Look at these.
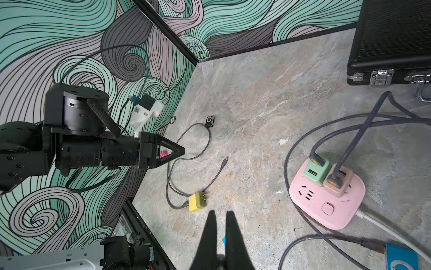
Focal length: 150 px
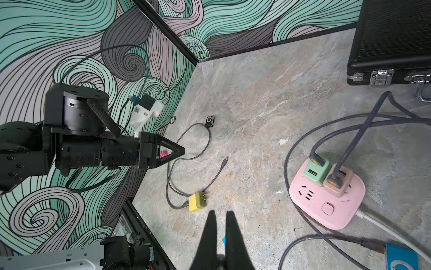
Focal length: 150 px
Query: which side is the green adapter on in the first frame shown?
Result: Right.
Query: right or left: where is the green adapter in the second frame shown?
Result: Right.
